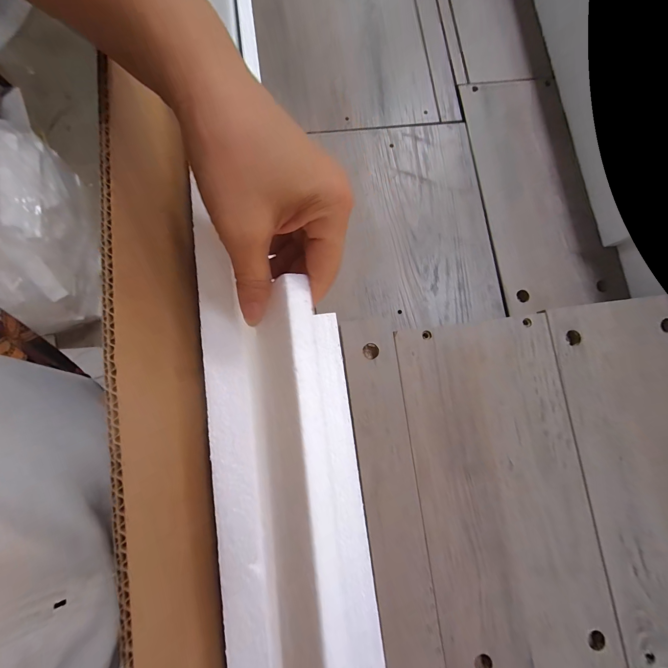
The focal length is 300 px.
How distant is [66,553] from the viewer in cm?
14.4

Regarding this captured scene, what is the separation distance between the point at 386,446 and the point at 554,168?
384 mm

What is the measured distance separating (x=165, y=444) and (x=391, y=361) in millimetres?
180

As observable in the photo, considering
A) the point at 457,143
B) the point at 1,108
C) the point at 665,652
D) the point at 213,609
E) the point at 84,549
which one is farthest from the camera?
the point at 1,108

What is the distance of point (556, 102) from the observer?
37.3 centimetres

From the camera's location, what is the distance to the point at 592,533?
253 mm

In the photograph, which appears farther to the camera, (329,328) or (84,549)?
(329,328)

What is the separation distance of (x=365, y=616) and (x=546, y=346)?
0.275 meters

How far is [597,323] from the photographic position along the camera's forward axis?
278 millimetres

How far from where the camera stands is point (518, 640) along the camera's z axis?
0.788ft

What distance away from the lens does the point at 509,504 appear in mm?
255

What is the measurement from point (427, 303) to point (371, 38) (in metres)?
0.338

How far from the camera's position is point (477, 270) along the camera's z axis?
1.105 feet

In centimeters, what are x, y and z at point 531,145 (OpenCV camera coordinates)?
(23.9, -22.9, 36.2)

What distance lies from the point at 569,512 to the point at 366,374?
0.683ft

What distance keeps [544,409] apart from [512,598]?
15.8 cm

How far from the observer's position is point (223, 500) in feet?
0.613

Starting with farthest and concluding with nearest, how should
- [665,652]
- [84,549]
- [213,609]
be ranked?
[665,652]
[213,609]
[84,549]

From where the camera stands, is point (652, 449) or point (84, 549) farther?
point (652, 449)

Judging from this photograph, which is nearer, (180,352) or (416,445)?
(180,352)

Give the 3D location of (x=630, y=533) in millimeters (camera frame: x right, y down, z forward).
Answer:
(252, 170, 254)

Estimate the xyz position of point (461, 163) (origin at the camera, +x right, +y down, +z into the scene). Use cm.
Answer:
(15.1, -20.2, 35.4)

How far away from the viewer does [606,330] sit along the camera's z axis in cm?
27.7
